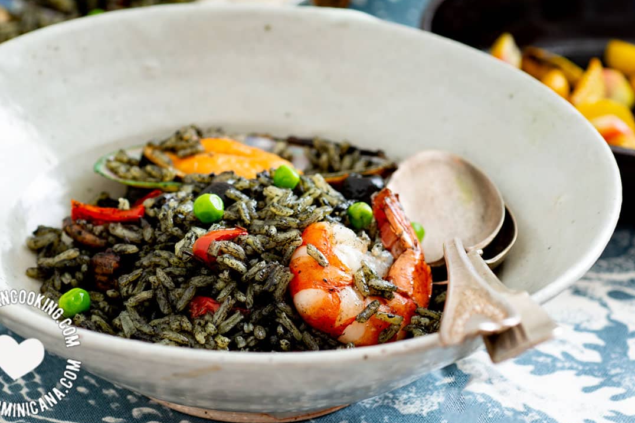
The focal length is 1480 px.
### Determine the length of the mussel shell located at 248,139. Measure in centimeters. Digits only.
10.2

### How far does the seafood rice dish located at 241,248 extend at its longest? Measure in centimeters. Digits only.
11.7

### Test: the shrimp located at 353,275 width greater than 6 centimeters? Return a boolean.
False

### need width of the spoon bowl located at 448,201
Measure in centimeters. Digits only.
3.9

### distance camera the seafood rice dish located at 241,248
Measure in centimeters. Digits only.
42.8

